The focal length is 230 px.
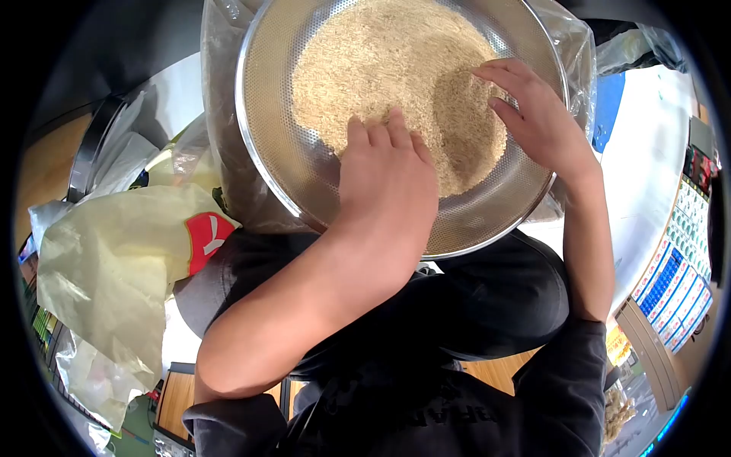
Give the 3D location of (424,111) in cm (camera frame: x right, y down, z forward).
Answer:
(6.8, -14.5, 25.6)

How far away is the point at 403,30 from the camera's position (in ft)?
0.666

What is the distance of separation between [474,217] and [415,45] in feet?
0.718

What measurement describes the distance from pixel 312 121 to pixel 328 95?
0.120ft

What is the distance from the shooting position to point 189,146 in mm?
304

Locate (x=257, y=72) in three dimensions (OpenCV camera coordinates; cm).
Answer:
(-10.8, -14.9, 16.5)

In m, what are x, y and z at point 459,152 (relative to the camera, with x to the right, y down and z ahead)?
(0.117, -0.101, 0.279)

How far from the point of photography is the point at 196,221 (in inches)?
6.53

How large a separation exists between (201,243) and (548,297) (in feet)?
1.148

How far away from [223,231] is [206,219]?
2.4cm

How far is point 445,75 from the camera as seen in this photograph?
24.4 cm

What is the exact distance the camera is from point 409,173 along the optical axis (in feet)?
0.551

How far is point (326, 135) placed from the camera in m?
0.265

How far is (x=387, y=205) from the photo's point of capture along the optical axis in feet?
0.472

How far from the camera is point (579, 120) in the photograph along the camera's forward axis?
21.6cm

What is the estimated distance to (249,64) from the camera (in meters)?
0.150
